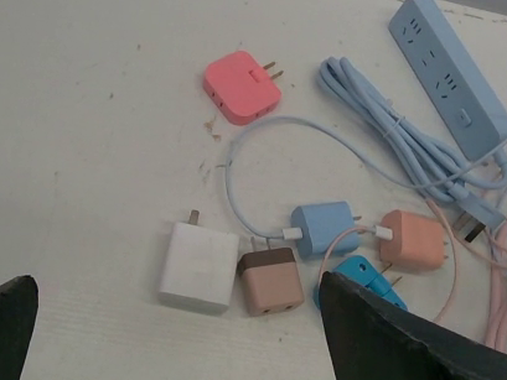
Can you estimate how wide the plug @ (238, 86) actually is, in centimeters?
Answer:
It's about 5.9 cm across.
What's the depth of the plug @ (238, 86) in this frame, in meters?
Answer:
About 0.441 m.
